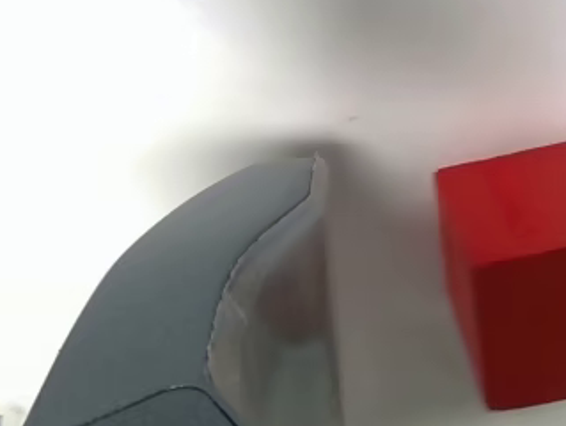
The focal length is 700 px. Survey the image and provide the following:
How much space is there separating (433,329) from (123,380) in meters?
0.124

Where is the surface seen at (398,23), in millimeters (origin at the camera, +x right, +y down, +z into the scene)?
(24, -39, 144)

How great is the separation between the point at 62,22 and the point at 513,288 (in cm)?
10.4

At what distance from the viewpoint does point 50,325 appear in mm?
184

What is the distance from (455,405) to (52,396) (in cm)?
14.9

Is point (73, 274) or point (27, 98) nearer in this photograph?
point (27, 98)

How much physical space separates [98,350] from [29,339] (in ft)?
0.379

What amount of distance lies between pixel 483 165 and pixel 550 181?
0.017m

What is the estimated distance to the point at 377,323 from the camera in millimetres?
184

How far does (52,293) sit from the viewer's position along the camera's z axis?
0.589 ft

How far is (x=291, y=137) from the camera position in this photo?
157mm

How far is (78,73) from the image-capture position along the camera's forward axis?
0.150 meters

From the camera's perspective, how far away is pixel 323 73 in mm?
149

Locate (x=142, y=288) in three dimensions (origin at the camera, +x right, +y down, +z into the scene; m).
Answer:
(-0.018, 0.010, 0.091)

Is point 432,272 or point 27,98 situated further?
point 432,272

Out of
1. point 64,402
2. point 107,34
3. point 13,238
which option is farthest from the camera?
point 13,238

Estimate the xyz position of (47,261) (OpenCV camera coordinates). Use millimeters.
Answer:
(-58, 12, 174)

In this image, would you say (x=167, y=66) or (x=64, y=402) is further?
(x=167, y=66)

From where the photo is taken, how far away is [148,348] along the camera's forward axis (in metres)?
0.081

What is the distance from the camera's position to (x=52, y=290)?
17.9 cm

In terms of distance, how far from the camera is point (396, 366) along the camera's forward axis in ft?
0.631

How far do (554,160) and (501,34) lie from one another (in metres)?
0.030

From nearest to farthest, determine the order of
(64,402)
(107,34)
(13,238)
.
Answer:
(64,402)
(107,34)
(13,238)
